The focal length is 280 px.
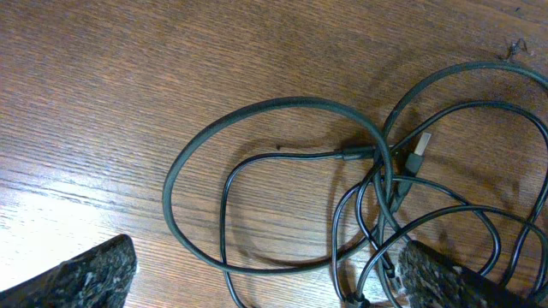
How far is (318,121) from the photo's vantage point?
159 millimetres

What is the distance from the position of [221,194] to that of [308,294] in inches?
3.63

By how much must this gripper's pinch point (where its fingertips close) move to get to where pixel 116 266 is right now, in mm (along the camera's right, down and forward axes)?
(-46, 0, -13)

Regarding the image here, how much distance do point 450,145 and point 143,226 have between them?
19.4 cm

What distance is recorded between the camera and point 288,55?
150 mm

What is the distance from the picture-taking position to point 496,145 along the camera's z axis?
163mm

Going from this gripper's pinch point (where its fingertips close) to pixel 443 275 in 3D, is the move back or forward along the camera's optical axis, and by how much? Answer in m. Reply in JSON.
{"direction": "back", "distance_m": 0.020}

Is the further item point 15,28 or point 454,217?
point 454,217

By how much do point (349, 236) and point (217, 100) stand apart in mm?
117

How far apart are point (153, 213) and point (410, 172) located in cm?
15.8

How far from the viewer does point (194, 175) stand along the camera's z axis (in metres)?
0.167

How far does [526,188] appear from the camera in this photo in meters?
0.170

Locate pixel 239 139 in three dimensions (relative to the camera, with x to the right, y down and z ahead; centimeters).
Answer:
(-2.0, -0.9, 16.2)

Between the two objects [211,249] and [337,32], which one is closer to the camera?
[337,32]

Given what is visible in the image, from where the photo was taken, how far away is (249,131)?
16.0cm

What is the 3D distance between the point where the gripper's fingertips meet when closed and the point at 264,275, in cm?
9.9

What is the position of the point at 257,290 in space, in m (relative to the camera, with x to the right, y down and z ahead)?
(-0.012, 0.092, 0.187)

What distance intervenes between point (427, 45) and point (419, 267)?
12.0 cm

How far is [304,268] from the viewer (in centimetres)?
18.3

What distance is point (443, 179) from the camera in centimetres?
16.8

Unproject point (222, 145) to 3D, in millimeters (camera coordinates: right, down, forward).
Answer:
(-31, -6, 162)

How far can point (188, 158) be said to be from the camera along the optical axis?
164 mm

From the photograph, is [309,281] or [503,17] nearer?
[503,17]

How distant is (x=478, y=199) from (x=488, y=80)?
0.237 feet

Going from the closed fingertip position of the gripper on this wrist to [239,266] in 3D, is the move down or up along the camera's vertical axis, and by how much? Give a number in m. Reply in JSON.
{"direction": "down", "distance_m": 0.040}
